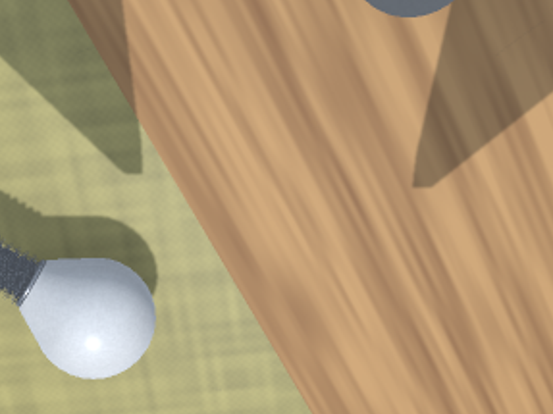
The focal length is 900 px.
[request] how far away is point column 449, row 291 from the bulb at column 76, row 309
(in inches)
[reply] 3.9
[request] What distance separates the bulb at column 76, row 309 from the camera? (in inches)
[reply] 8.5
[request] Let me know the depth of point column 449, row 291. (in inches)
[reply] 9.7
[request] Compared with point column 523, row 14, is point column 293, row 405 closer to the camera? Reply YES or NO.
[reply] NO
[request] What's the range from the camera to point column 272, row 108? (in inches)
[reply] 8.8
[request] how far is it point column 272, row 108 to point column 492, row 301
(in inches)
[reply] 3.2
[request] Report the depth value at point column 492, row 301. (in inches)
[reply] 9.7
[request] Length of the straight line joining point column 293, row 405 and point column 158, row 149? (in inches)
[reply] 3.4
